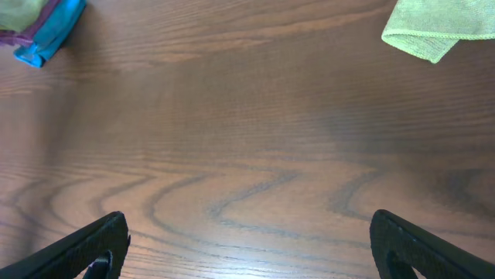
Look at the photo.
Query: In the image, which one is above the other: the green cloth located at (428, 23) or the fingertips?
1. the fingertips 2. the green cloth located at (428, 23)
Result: 2
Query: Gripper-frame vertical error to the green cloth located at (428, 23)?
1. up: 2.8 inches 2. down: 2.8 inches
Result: 1
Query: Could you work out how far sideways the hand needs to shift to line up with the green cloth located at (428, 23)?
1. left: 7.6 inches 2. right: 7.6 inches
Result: 2
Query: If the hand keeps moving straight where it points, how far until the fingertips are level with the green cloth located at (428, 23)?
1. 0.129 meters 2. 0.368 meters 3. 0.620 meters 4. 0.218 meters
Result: 4
